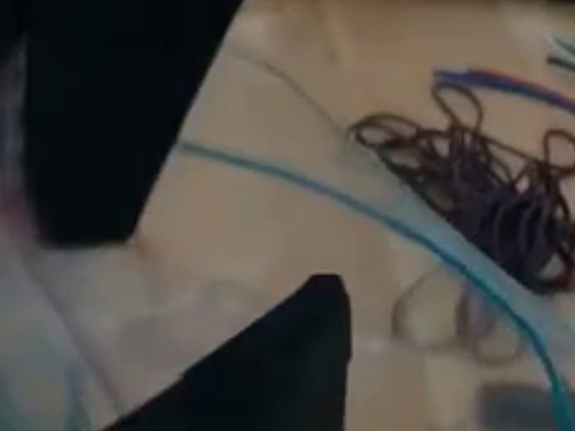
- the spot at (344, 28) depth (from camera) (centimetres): 51.5
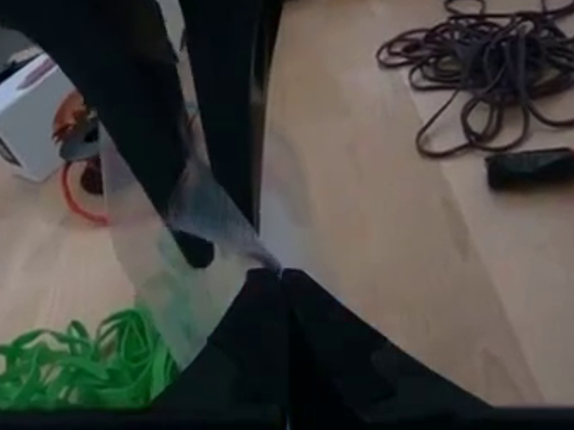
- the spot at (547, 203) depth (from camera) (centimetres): 27.9
